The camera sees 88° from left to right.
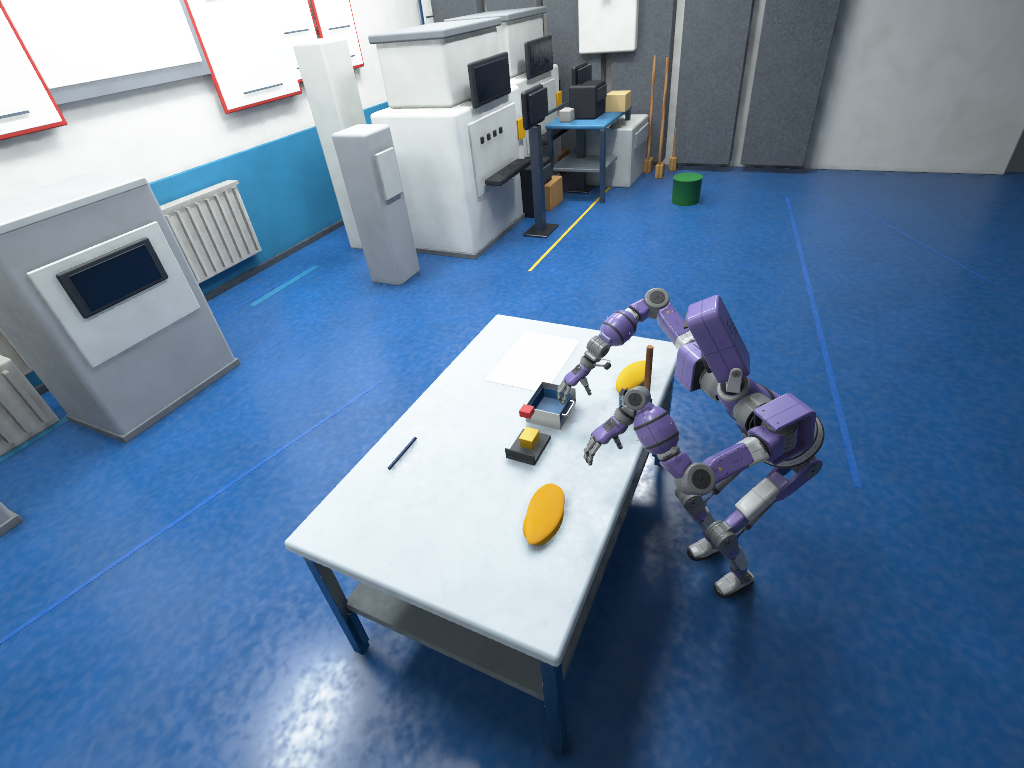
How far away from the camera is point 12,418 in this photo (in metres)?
3.539

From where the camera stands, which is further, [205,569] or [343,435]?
[343,435]

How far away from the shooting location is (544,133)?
6494mm

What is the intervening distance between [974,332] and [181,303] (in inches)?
214.48

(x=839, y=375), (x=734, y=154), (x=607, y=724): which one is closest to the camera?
(x=607, y=724)

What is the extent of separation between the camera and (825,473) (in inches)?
109.47

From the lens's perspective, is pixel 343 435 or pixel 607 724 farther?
pixel 343 435

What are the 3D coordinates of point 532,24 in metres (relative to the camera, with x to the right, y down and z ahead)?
(0.234, -4.098, 6.058)

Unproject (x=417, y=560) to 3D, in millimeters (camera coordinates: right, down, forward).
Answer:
(-298, 557, 1678)

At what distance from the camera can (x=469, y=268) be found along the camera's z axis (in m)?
5.235

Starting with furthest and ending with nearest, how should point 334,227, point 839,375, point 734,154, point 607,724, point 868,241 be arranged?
point 734,154 > point 334,227 > point 868,241 > point 839,375 > point 607,724

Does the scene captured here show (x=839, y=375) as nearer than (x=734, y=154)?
Yes

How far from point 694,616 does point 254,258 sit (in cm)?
536.8

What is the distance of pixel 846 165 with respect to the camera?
6.441 m

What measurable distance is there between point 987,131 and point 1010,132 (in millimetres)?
199

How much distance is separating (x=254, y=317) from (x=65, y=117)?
6.266ft

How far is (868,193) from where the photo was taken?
582.2cm

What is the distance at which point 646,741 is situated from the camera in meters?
1.892

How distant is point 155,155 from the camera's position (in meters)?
4.576

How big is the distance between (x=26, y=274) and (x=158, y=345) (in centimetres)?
82.5

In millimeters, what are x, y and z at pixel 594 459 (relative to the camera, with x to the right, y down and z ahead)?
(304, 278, 1956)

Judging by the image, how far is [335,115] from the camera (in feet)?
16.451

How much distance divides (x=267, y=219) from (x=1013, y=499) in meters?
6.330
